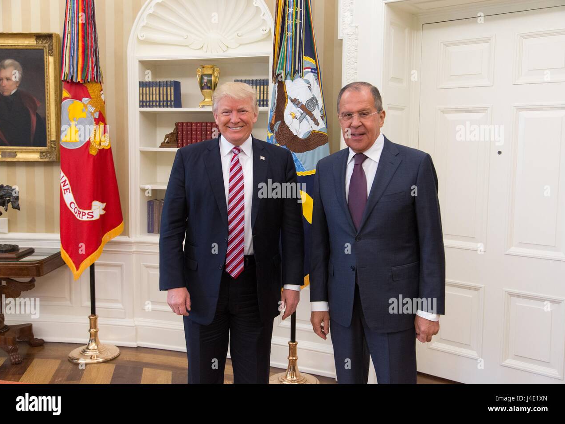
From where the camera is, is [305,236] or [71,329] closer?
[305,236]

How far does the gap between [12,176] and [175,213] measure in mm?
2590

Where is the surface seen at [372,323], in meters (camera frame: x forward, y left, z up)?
(1.89, -0.35, -0.43)

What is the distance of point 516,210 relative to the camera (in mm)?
2943

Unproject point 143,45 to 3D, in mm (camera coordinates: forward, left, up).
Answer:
(3825, 1082, 1294)

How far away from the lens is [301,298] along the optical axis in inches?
141

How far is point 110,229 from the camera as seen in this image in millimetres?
3703

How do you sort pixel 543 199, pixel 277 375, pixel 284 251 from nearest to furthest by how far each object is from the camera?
pixel 284 251
pixel 543 199
pixel 277 375

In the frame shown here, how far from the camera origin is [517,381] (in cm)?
295

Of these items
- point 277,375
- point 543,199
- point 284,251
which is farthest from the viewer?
point 277,375

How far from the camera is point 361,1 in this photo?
3063 mm

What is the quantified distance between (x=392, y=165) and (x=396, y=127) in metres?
1.37

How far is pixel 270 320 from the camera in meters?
2.17

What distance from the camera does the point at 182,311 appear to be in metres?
2.06

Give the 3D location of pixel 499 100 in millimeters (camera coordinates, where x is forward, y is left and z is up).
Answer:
(2965, -1307, 674)

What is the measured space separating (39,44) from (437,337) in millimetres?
3661

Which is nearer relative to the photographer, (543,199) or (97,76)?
(543,199)

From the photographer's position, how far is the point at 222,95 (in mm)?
2019

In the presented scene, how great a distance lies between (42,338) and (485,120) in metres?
3.72

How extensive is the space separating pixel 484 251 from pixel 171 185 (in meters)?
2.03

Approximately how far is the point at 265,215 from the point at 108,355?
231 centimetres

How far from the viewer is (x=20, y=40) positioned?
3819 millimetres
